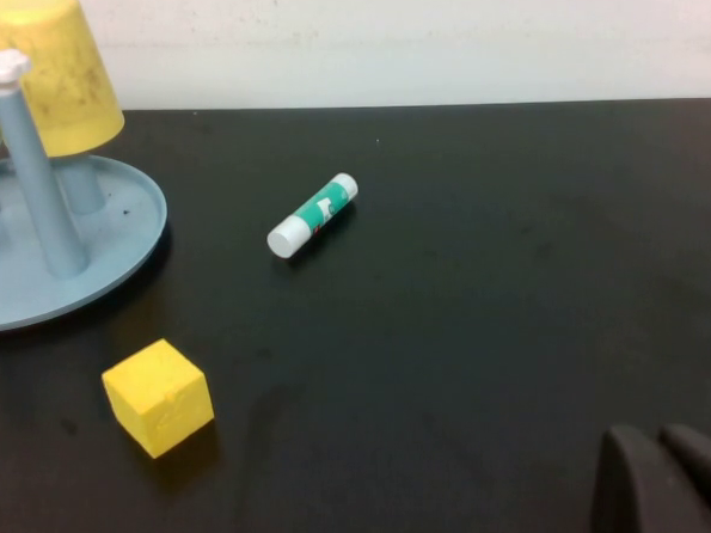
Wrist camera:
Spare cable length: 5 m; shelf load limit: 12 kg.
Q: Say which is more distant from the camera: pixel (613, 53) or pixel (25, 237). Return JSON.
A: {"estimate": "pixel (613, 53)"}
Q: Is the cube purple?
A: No, it's yellow.
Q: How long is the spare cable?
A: 5 m
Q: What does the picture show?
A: A dark tabletop holds a yellow cube, a white and green glue stick, and a light blue stand with a yellow cup on it, with part of a dark gripper at the lower right.
Q: closer one? pixel (679, 61) / the cup at (54, 66)
Return JSON.
A: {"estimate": "cup at (54, 66)"}
